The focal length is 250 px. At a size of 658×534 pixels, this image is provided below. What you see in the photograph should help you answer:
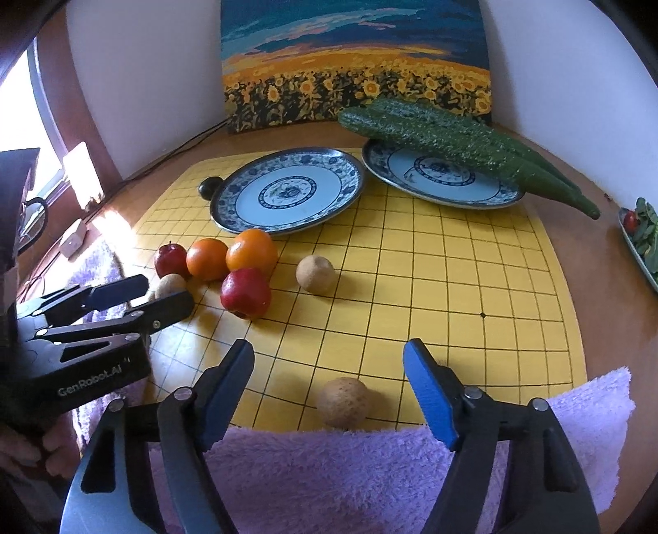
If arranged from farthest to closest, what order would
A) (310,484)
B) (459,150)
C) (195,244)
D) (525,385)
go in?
(459,150)
(195,244)
(525,385)
(310,484)

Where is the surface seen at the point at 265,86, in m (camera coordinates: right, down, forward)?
(-0.115, -0.339, 0.351)

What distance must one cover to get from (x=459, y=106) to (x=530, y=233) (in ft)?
0.97

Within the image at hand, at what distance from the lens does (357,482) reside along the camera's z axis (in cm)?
7.7

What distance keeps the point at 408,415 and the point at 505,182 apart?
20.8 centimetres

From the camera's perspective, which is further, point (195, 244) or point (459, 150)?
point (459, 150)

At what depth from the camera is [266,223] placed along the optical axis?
20.1cm

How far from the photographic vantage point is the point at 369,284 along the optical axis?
158 mm

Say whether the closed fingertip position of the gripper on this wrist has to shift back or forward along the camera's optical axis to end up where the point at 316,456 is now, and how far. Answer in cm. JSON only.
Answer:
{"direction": "back", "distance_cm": 4.2}

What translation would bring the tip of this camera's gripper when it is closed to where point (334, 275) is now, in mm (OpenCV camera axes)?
(2, -37, 22)

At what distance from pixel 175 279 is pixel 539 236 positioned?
0.30m

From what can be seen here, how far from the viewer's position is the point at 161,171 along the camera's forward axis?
1.215ft

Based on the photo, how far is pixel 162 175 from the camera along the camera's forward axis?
35.3 centimetres

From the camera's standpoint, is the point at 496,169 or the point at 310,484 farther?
the point at 496,169

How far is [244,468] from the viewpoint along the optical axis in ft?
0.26

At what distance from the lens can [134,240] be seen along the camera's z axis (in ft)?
0.76

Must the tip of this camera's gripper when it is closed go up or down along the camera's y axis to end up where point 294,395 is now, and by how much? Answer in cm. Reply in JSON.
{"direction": "down", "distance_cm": 2.6}

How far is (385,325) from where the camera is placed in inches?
5.49

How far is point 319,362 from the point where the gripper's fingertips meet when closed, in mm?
12

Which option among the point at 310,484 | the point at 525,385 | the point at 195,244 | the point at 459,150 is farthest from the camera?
the point at 459,150

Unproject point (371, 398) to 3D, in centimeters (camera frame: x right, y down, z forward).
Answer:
(2.1, 6.2, 11.5)

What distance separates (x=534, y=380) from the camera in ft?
0.33

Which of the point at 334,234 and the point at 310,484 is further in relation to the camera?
the point at 334,234

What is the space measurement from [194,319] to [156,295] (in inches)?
1.32

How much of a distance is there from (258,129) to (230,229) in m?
0.32

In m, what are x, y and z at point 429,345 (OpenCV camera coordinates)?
(0.055, 0.039, 0.128)

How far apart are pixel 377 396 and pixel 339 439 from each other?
3.2cm
